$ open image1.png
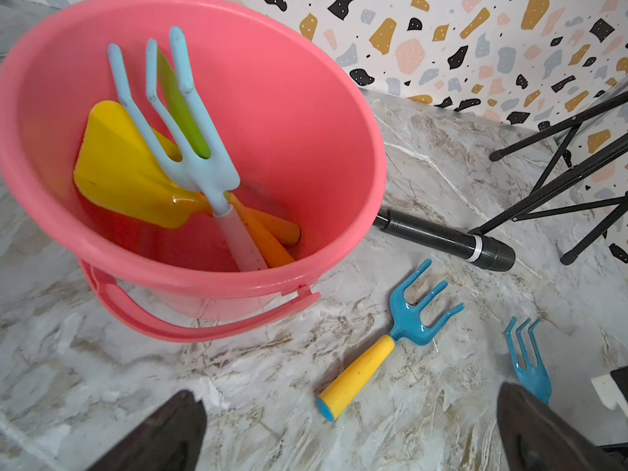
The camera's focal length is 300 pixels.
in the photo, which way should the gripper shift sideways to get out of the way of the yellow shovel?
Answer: Right
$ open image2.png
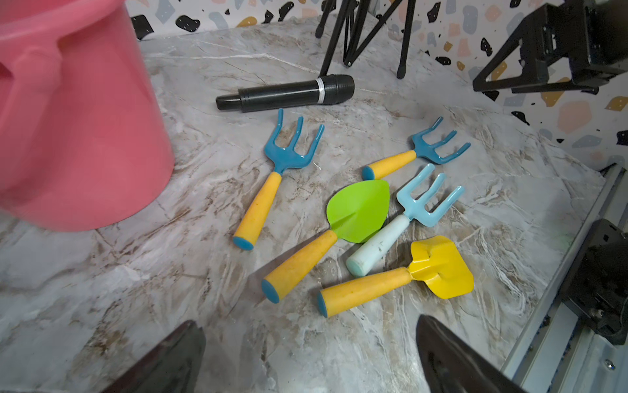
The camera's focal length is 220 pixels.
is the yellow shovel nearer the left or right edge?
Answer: Right
